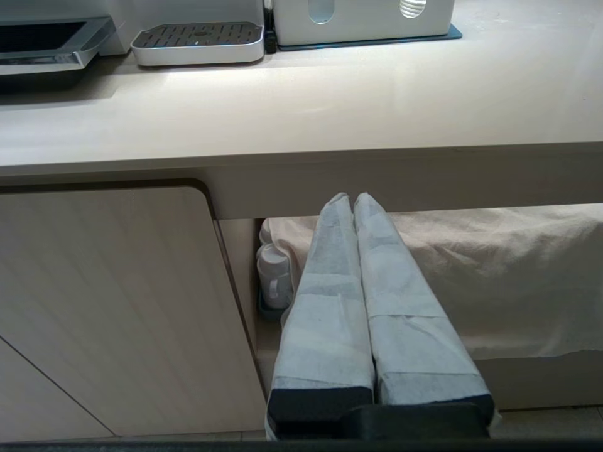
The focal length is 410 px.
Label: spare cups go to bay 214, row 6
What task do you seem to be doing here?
The task isn't clear, but your empty gripper is reaching towards the edge of a pale counter.

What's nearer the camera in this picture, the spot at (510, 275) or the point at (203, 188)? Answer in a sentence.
Comparing how far the spot at (510, 275) and the point at (203, 188) are from the camera, the nearer is the point at (203, 188).

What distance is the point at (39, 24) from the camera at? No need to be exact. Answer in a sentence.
Looking through the camera, the point at (39, 24) is about 0.58 meters away.

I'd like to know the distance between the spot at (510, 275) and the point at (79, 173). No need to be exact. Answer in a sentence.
Going straight from the spot at (510, 275) to the point at (79, 173) covers 0.72 meters.

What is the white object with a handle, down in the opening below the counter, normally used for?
It looks like a mug, which is normally used for holding drinks.

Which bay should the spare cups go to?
The spare cups should go to bay 214.

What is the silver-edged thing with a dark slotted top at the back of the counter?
It looks like the drip tray of a drinks machine.

